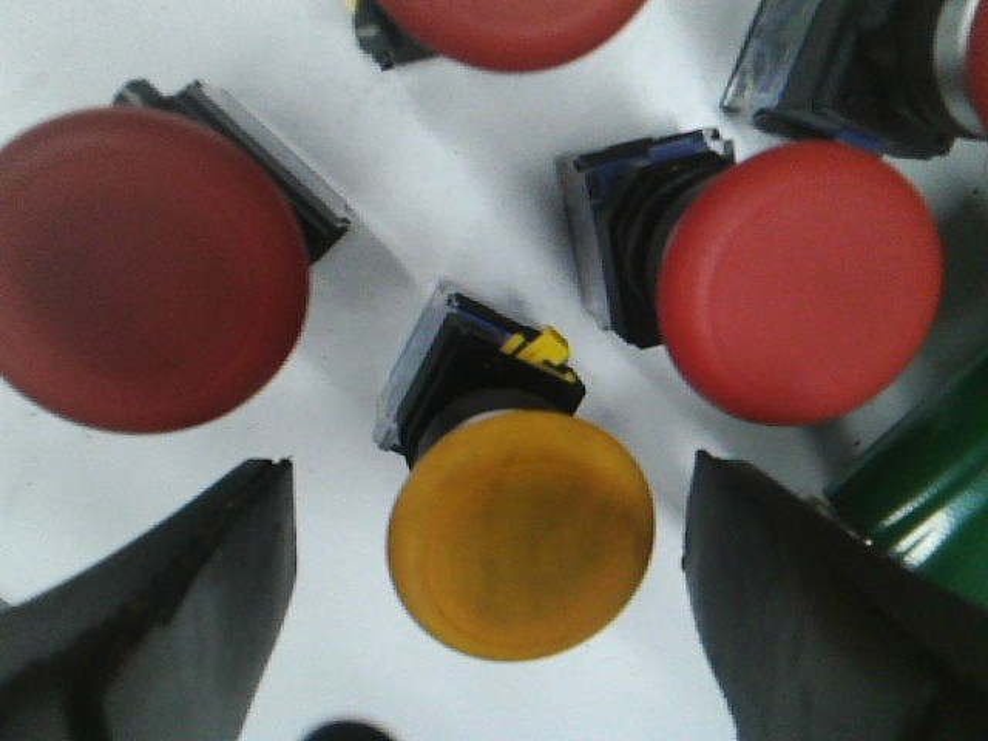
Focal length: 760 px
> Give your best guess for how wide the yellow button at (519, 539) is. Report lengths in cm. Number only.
3.8
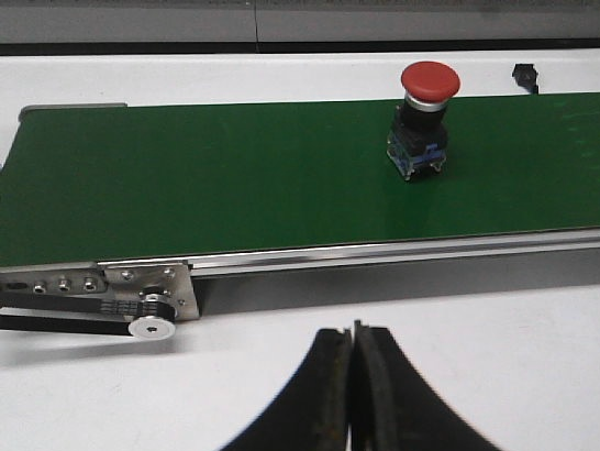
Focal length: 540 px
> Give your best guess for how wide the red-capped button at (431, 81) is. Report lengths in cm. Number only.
3.6
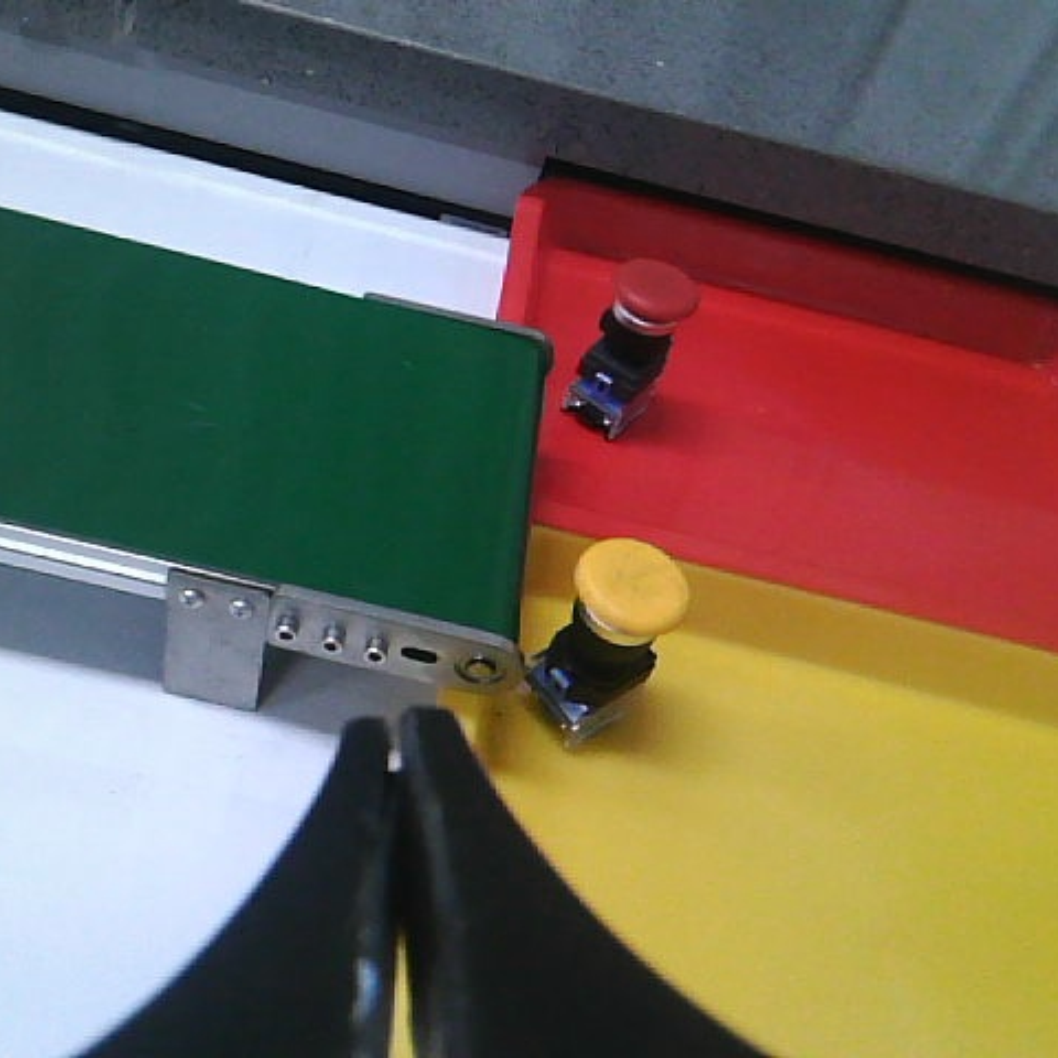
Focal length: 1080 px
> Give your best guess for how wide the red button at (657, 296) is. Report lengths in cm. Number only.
3.4
